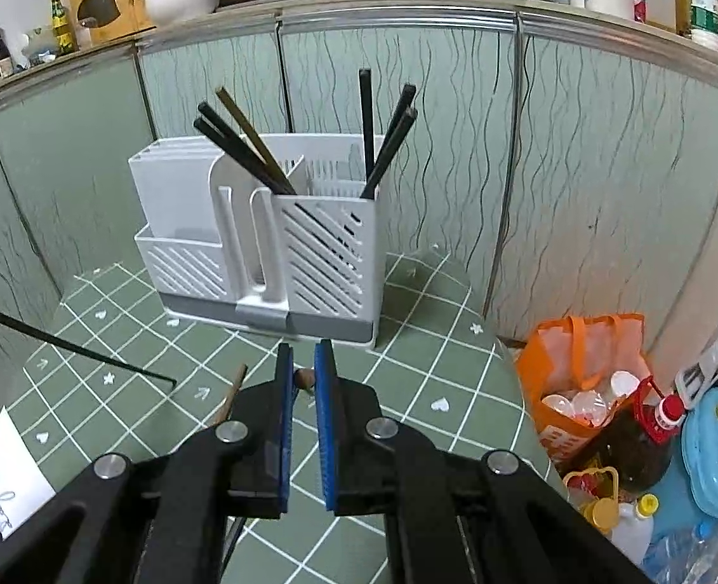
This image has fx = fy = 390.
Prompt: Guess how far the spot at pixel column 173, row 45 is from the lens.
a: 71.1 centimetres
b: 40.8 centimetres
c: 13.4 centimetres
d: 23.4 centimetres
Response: a: 71.1 centimetres

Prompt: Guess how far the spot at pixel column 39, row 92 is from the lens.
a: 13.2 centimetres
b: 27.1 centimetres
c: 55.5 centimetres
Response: c: 55.5 centimetres

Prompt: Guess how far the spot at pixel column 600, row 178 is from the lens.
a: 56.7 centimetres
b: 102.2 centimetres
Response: a: 56.7 centimetres

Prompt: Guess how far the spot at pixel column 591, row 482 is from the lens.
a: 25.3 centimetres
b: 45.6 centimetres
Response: b: 45.6 centimetres

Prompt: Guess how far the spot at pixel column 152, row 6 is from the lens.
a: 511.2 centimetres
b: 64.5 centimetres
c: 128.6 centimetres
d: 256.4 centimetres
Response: b: 64.5 centimetres

